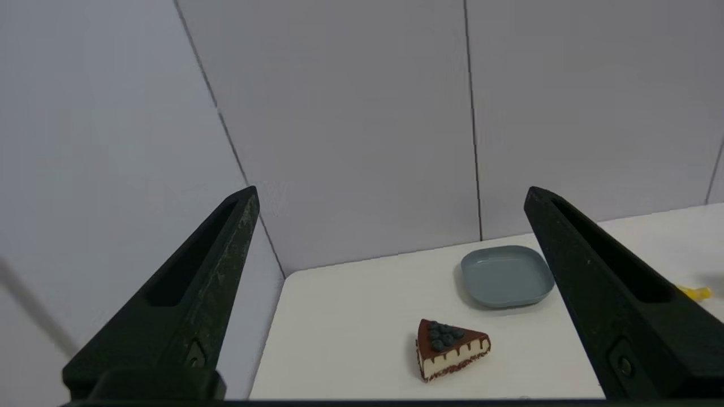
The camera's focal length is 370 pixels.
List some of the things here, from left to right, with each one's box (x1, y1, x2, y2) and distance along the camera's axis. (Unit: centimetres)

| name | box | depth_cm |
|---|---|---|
| chocolate cake slice | [416, 319, 490, 383] | 45.9 |
| gray plastic tray | [461, 245, 554, 308] | 59.9 |
| yellow object | [676, 285, 712, 301] | 47.4 |

